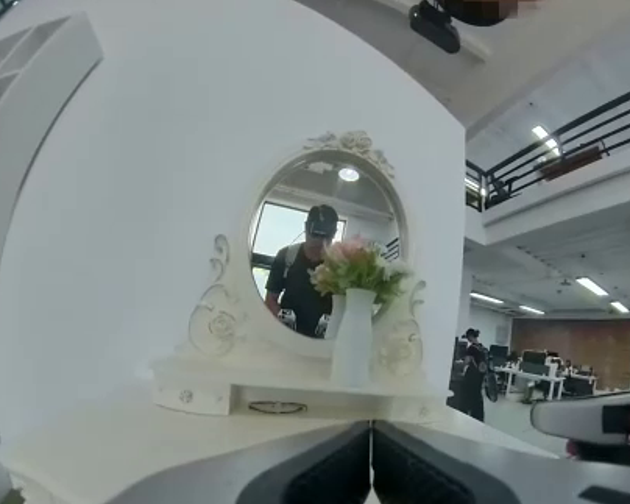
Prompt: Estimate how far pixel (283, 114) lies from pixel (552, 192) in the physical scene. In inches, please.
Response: 109.2 inches

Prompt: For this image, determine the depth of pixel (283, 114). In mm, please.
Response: 743 millimeters

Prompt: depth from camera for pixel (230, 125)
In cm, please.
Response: 70.9 centimeters

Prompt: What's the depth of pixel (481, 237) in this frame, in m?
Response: 2.715 meters

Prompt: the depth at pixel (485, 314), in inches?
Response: 167.7 inches

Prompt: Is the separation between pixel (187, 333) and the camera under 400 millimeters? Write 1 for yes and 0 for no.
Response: 0

